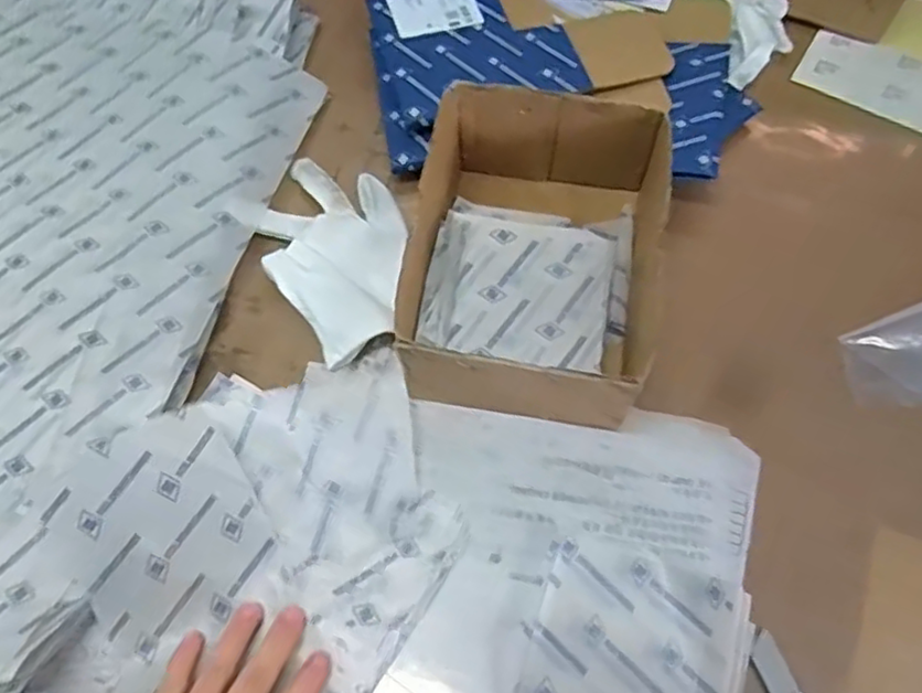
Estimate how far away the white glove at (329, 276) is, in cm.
54.1
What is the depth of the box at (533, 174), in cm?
49.1
